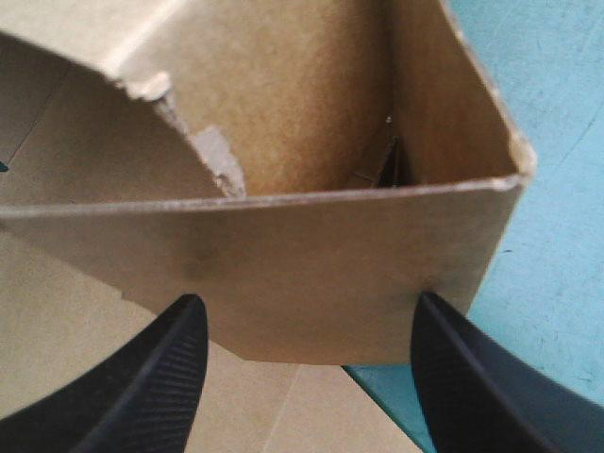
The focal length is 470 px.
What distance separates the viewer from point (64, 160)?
1.146 feet

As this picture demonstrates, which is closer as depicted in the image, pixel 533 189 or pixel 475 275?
pixel 475 275

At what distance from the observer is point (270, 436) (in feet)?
0.849

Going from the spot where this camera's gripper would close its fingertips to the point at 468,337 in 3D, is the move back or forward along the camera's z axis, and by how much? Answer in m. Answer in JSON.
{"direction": "back", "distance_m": 0.028}

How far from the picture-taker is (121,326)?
0.302 metres

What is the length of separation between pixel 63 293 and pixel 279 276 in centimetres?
25.2

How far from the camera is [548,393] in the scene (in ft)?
0.248

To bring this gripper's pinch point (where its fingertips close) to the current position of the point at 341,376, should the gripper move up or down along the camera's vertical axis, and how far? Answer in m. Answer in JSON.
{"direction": "down", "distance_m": 0.062}

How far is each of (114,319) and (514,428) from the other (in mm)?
285

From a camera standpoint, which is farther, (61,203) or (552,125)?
(61,203)

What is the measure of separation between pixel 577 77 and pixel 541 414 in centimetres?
24.7

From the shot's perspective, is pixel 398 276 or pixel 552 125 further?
pixel 552 125

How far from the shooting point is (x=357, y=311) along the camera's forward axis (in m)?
0.155

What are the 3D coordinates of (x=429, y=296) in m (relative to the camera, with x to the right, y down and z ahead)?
(0.032, 0.023, 0.116)

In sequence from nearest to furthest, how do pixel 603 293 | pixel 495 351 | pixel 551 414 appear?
pixel 551 414, pixel 495 351, pixel 603 293

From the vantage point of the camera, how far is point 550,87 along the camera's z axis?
0.865 ft

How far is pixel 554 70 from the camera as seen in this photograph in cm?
26.5

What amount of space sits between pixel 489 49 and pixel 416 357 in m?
0.225

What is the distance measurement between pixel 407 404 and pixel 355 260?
0.165 m

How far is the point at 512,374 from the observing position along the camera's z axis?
0.082 meters

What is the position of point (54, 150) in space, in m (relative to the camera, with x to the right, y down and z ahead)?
(-0.186, -0.041, 0.354)

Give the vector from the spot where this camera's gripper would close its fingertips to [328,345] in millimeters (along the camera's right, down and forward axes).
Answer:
(11, 32, 88)

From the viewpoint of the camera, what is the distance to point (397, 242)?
0.101 m

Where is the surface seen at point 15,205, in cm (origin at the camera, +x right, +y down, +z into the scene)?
(-21.4, 0.0, 35.2)

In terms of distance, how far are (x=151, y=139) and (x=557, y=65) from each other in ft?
0.855

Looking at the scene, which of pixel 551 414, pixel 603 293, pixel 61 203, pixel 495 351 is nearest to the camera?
pixel 551 414

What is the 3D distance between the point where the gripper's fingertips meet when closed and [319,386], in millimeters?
152
